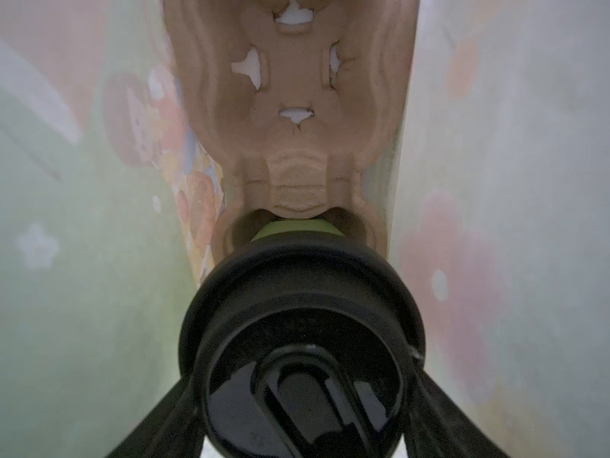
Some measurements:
<question>Let me know the depth of the spot at x=319, y=120. (Unit: cm) Round it.</question>
<answer>About 15 cm</answer>
<question>How far away does the spot at x=349, y=423 sit from the point where this was shot? (Unit: cm) Round it.</question>
<answer>About 7 cm</answer>
<question>How far is the spot at x=319, y=120 from the spot at x=349, y=423? (Unit: cm) Round it.</question>
<answer>About 13 cm</answer>
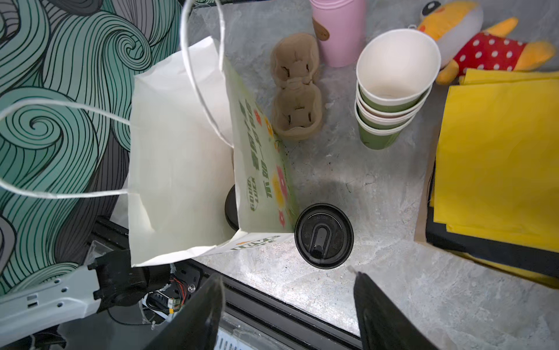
<question>Let me know the depth of the spot at x=192, y=174. (Unit: cm) Round it.</question>
<answer>About 29 cm</answer>
<question>How far away does the spot at x=381, y=113 sit from the point where this was shot? (Unit: cm) Round it.</question>
<answer>About 25 cm</answer>
<question>How far is the spot at x=192, y=174 from the spot at x=381, y=113? (Unit: cm) Round it.</question>
<answer>About 27 cm</answer>
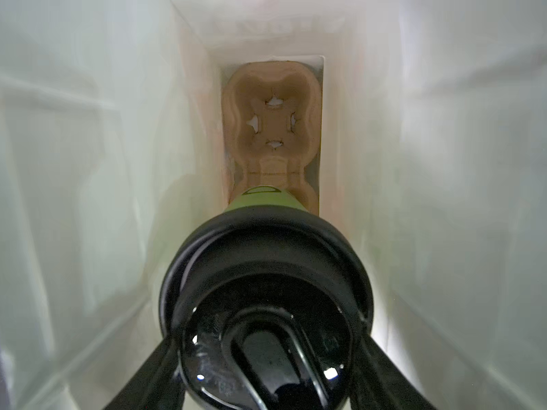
<question>Let me know the depth of the spot at x=253, y=336. (Unit: cm) Round it.</question>
<answer>About 7 cm</answer>
<question>How far away does the spot at x=261, y=367 sit from the point where this was shot? (Unit: cm) Round it.</question>
<answer>About 7 cm</answer>
<question>How far is the spot at x=365, y=277 from the spot at x=253, y=336? (Unit: cm) Round it.</question>
<answer>About 4 cm</answer>
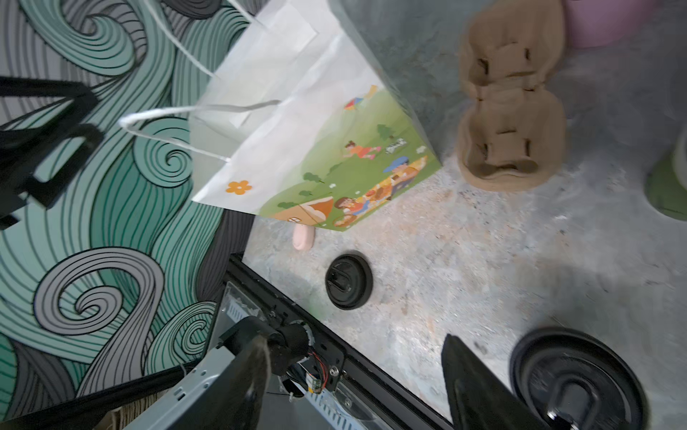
<question>Let me know the depth of the spot at x=84, y=404. (Unit: cm) Round it.</question>
<answer>About 47 cm</answer>
<question>How far away does the spot at x=317, y=18 sit from the point where this was shot? (Unit: cm) Round it.</question>
<answer>About 25 cm</answer>
<question>How far is the spot at x=381, y=89 from the spot at x=317, y=174? (Unit: cm) Round it.</question>
<answer>About 11 cm</answer>
